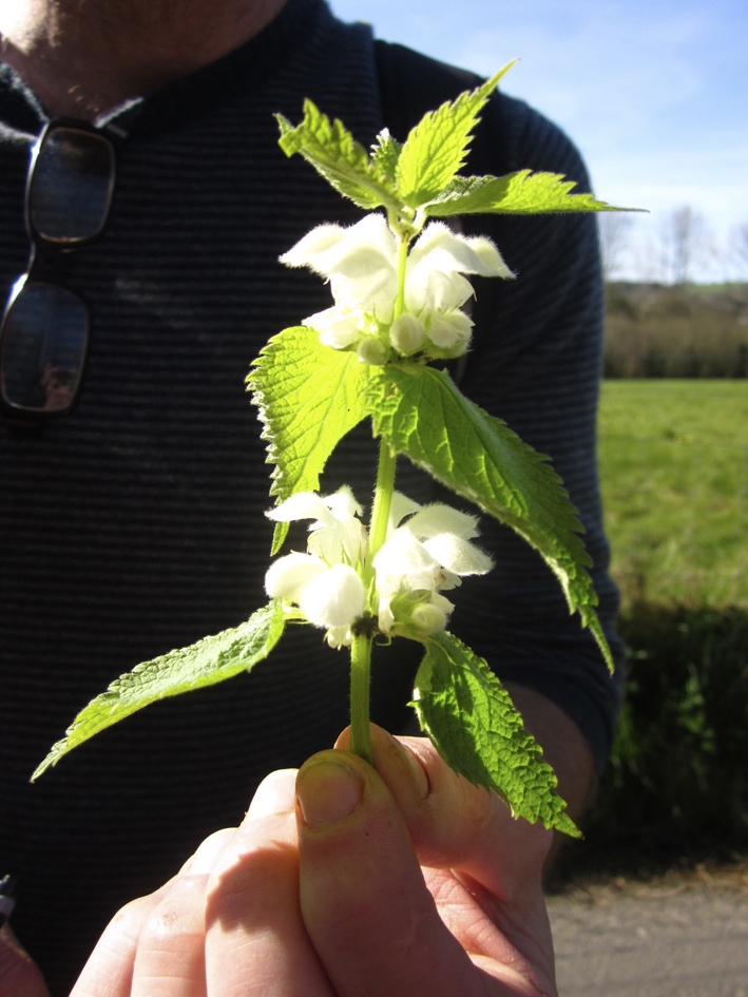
The camera is separated from the sunglasses lens near (71, 185) by 50 centimeters.
Measured from the camera, the green leaf near (486, 471) is 23 centimeters away.
Looking through the camera, the white dead nettle plant is about 24 centimeters away.
Of the two, the green stem near (376, 544) and the surface at (16, 139), the one nearest the camera is the green stem near (376, 544).
Weighing the surface at (303, 357) against the surface at (233, 107) for camera distance, the nearer is the surface at (303, 357).
The depth at the surface at (313, 645) is 55 centimeters.
The green stem near (376, 544) and the sunglasses lens near (71, 185) are 31 centimeters apart.
